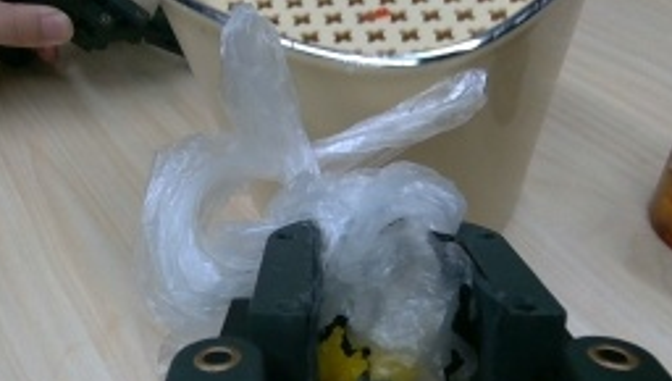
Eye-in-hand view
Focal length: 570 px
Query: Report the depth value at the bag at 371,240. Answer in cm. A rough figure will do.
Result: 10
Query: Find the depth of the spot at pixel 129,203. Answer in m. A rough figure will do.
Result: 0.30
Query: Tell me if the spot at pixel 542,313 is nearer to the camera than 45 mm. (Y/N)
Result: N
